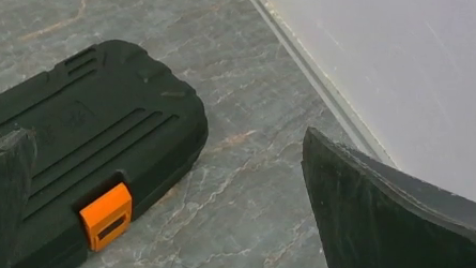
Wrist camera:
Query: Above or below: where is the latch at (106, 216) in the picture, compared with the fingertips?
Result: The latch at (106, 216) appears below the fingertips in the picture.
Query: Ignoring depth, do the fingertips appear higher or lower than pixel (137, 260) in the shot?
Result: The fingertips are higher in the shot.
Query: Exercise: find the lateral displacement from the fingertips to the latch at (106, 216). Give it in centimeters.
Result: 4.3 cm to the left to line up with the latch at (106, 216).
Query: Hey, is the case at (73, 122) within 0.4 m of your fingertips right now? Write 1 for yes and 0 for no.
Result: 1
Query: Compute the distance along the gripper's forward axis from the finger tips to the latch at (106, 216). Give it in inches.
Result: 2.0 in ahead.
